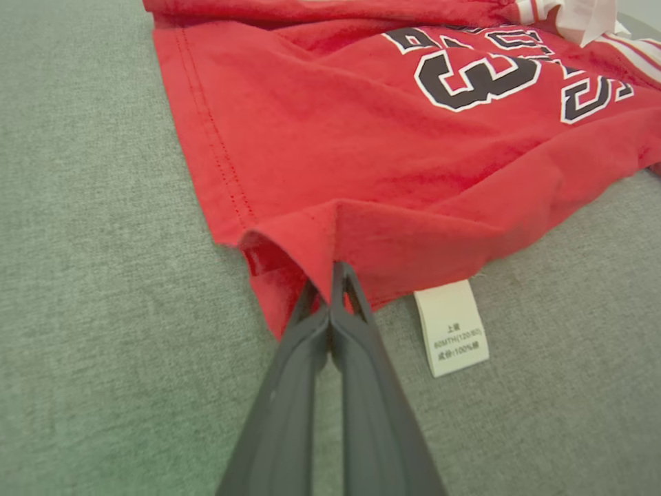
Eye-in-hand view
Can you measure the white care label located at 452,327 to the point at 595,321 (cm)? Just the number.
7.5
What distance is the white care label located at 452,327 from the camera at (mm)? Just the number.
122
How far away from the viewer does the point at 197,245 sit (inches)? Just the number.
4.9
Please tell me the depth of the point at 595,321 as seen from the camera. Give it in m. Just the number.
0.145
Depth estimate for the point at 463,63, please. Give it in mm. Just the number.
204
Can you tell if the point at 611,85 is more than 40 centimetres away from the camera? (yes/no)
No
